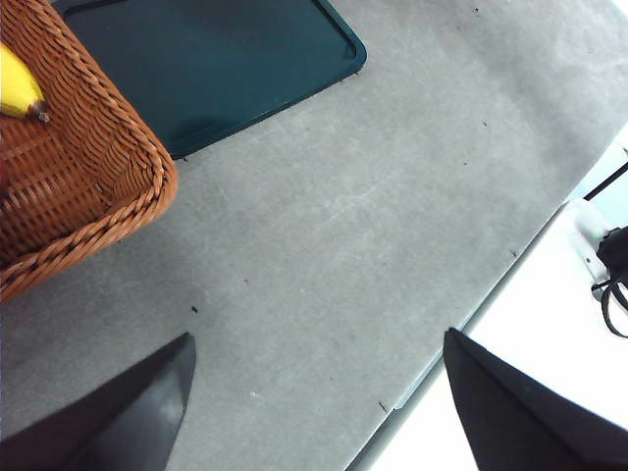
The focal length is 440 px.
Q: up or down, tool frame, gripper line to the banana @ (23,100), how far
Measure in centimetres. Use a full sentence.
A: Aligning the fingers with the banana @ (23,100), as seen in the wrist camera, takes a vertical move of 5.3 centimetres up.
Q: is the brown woven basket @ (92,176) more right than the gripper fingers
A: No.
Q: Does reaching the banana @ (23,100) mean moving the hand left or right? Use a full sentence.
A: For alignment with the banana @ (23,100), the direction of travel is left.
